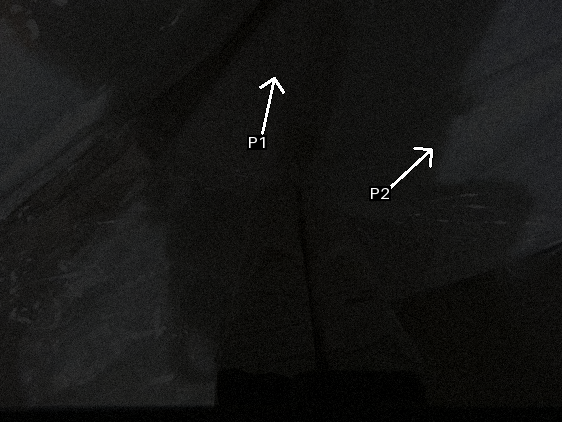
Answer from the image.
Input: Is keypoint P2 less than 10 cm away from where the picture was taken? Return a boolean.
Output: False
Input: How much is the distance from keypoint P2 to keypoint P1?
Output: About 7.2 cm.
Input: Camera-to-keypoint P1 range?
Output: The depth is 14.8 cm.
